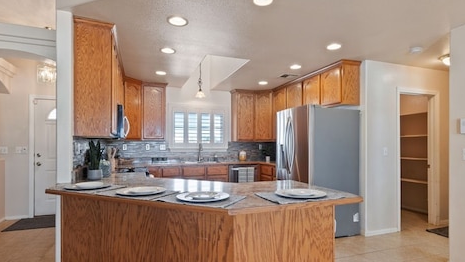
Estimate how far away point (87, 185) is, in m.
2.15
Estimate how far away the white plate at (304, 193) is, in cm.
184.7
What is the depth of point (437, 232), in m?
3.81
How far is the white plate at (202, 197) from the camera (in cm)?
175.6
